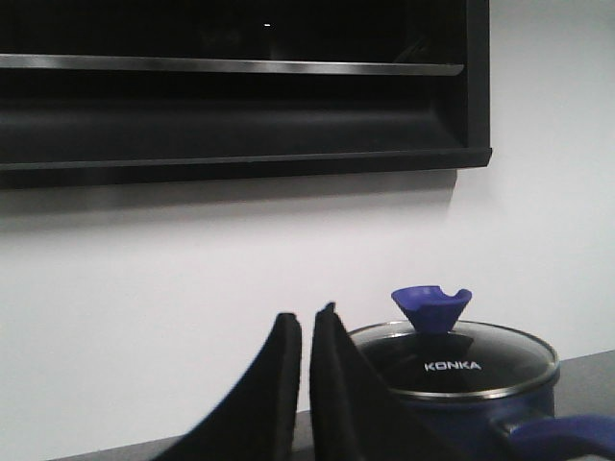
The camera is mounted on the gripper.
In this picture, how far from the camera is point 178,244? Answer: 22.4 inches
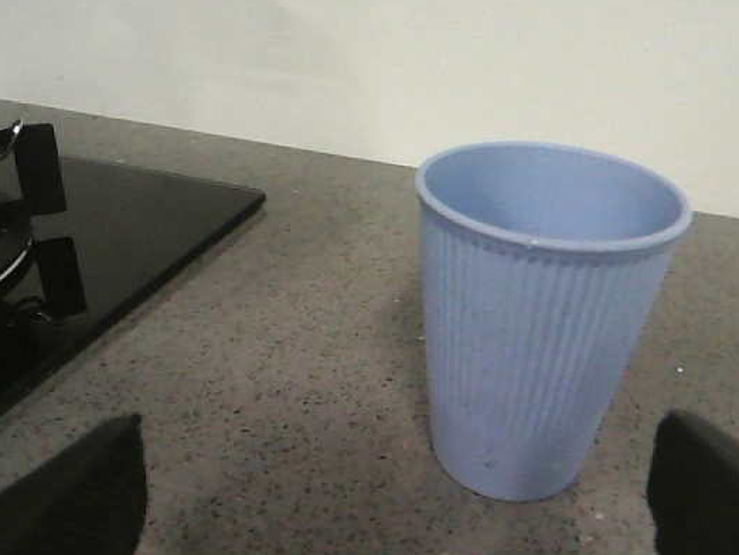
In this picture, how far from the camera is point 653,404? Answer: 11.5 inches
